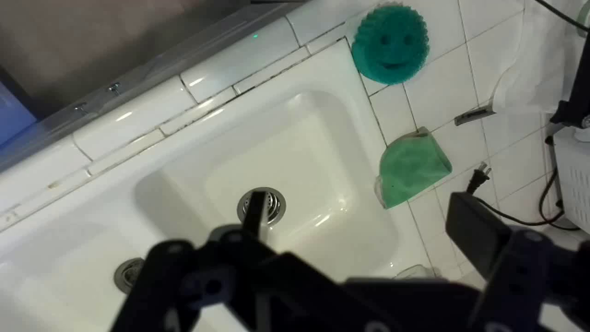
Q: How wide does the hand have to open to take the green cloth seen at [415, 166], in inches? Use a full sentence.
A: Side to side, the width of the green cloth seen at [415, 166] is about 4.5 in.
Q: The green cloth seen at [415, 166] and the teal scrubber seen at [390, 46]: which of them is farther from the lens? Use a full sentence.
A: Seen from the camera, of the green cloth seen at [415, 166] and the teal scrubber seen at [390, 46] the further one is the green cloth.
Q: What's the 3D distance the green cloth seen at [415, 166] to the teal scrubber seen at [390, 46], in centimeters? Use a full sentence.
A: The distance of the green cloth seen at [415, 166] from the teal scrubber seen at [390, 46] is about 21.1 cm.
